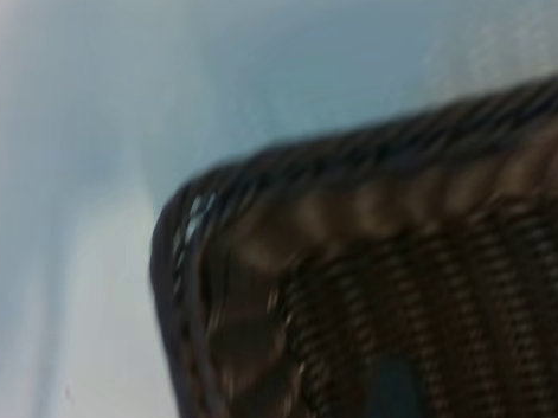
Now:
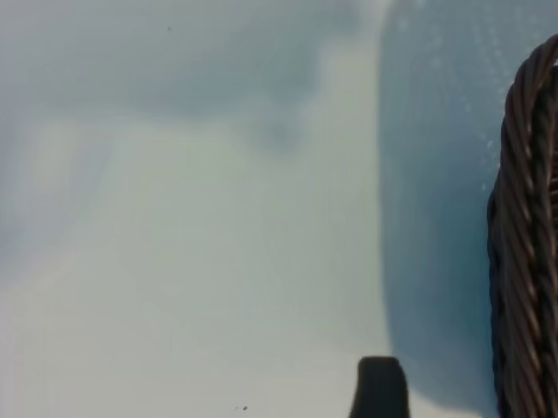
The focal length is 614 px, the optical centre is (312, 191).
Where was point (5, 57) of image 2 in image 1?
out of view
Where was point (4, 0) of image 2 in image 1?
out of view
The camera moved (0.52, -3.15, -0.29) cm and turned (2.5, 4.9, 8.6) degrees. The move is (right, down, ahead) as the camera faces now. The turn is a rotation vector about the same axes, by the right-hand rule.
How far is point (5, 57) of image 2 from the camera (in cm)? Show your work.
Same point in image 1: out of view, so can't triangulate
Depth by eye ≈ 24.3 cm
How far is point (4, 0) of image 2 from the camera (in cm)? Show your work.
Same point in image 1: out of view, so can't triangulate
Depth by eye ≈ 24.5 cm
